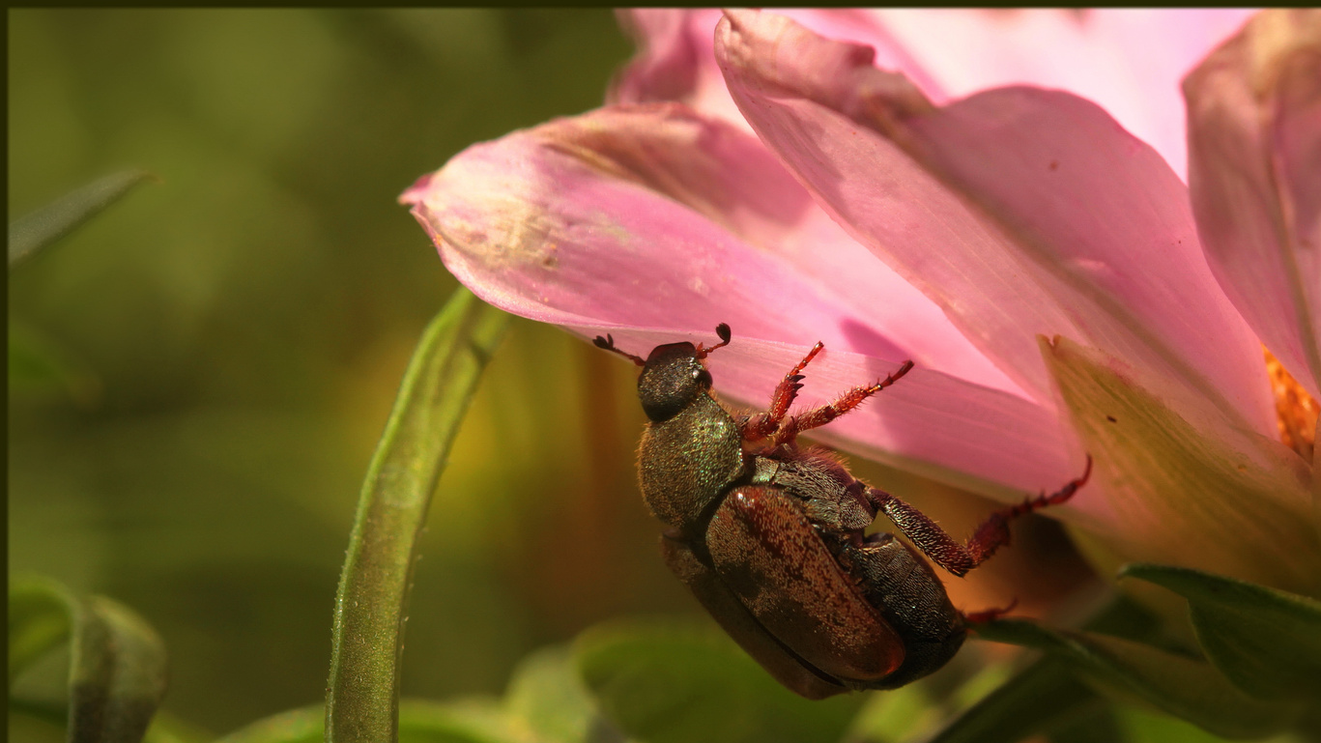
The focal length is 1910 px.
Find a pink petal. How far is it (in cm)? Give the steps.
Pixel: (734, 265)
Opposite edges: (458, 157), (1062, 442)
Size in the image = √((1062 − 458)² + (442 − 157)²) = 668 px
True size ≈ 1.3 cm
Depth = focal length × true size ÷ size in the image = 1910 × 1.3 ÷ 668 = 3.7 cm
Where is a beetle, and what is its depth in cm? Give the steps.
Pixel: (798, 533)
Opposite edges: (592, 341), (948, 660)
Size in the image = √((948 − 592)² + (660 − 341)²) = 478 px
True size ≈ 1.1 cm
Depth = focal length × true size ÷ size in the image = 1910 × 1.1 ÷ 478 = 4.4 cm
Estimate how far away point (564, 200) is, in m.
0.04
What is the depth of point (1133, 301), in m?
0.04
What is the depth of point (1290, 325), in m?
0.04
